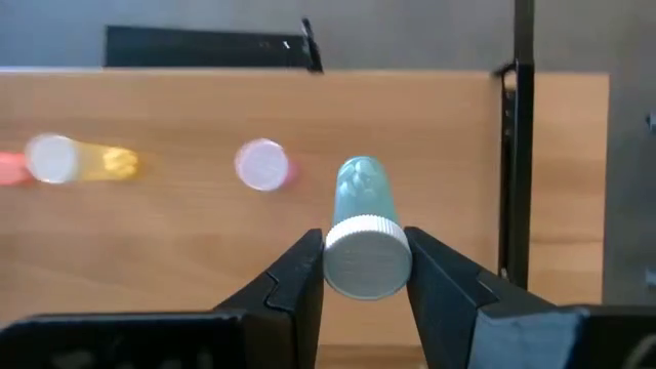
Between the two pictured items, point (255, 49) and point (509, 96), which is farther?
point (255, 49)

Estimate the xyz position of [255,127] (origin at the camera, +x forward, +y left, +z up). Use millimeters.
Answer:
(241, 57, 42)

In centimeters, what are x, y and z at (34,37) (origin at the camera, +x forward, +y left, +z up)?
(92.1, 84.2, 41.4)

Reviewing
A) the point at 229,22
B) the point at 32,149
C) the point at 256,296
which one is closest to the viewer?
the point at 256,296

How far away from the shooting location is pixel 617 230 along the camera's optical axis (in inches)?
46.68

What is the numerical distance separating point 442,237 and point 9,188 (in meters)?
0.326

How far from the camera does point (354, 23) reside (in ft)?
3.706

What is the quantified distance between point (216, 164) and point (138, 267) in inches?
3.81

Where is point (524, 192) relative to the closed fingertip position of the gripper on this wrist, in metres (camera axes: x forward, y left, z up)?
(0.095, -0.106, 0.014)

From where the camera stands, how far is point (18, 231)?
0.249 meters

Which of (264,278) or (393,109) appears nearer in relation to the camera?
(264,278)

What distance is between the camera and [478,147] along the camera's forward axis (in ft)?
0.781

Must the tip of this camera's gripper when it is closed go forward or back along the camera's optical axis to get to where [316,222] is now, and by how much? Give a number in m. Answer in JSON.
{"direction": "forward", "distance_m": 0.133}

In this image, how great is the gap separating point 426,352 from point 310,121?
7.24 inches

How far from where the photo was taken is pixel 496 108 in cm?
23.7

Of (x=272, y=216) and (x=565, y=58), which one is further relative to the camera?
(x=565, y=58)

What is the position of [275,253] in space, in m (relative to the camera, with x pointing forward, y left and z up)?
(0.243, 0.044, -0.050)

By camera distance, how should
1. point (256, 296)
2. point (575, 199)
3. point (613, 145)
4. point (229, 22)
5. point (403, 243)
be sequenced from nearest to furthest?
point (256, 296), point (403, 243), point (575, 199), point (229, 22), point (613, 145)

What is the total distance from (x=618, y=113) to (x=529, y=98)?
134.1 cm

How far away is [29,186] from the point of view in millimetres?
248

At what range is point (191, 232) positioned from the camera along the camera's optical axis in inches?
9.61

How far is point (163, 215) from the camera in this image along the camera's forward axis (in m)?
0.245

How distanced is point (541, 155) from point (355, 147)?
26.4cm

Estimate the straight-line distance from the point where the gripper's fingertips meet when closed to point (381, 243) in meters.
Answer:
0.017

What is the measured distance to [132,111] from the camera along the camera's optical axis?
24.4 centimetres

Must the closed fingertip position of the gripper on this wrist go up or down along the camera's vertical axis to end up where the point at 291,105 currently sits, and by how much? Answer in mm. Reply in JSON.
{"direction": "up", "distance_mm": 76}

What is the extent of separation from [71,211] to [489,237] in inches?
12.26
